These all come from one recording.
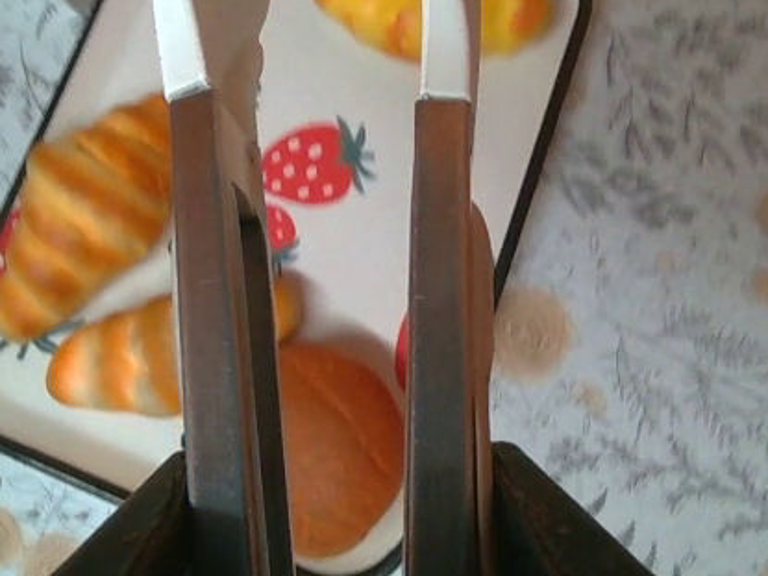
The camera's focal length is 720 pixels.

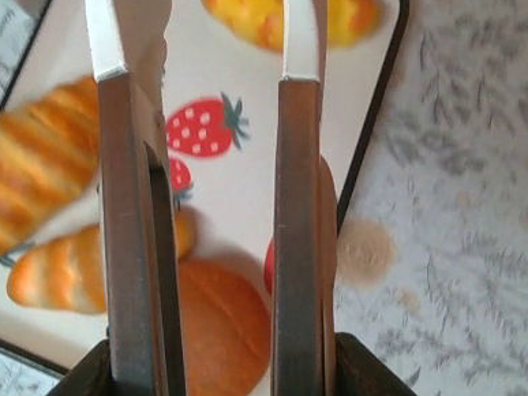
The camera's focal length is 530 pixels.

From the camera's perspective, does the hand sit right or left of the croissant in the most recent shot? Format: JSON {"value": "right"}
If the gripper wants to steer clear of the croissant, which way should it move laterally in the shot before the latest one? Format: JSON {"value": "right"}
